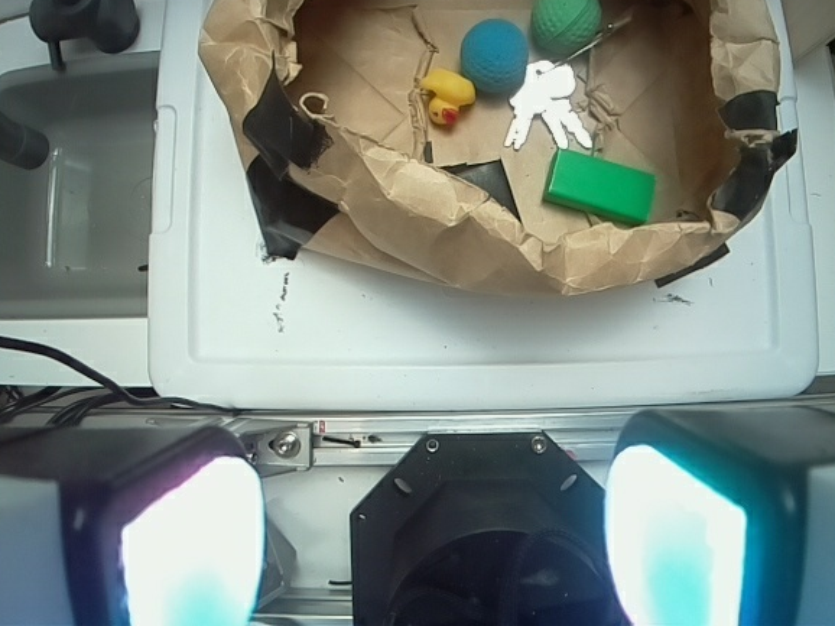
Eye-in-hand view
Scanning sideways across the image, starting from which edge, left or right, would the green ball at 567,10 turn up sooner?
right
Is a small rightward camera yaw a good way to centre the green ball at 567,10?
yes
